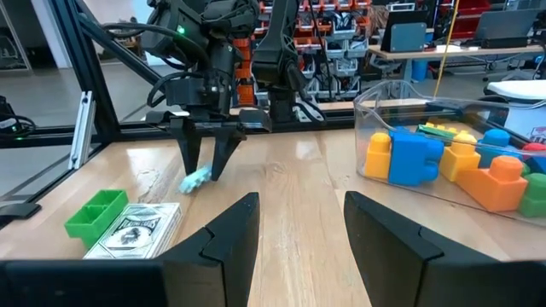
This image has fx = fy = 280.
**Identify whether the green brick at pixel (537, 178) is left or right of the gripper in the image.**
Right, no doubt.

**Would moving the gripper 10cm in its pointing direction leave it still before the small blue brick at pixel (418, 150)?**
yep

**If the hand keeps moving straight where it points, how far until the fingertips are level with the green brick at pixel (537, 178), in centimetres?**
About 16.2cm.

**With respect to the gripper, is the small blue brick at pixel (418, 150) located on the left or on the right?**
Confirmed: right.

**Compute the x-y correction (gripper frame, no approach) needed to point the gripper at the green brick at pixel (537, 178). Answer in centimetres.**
Move the gripper 26.4cm to the right and 6.8cm down.

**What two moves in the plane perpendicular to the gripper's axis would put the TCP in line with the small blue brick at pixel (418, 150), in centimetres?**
You'd move 16.6cm to the right and 5.8cm down.

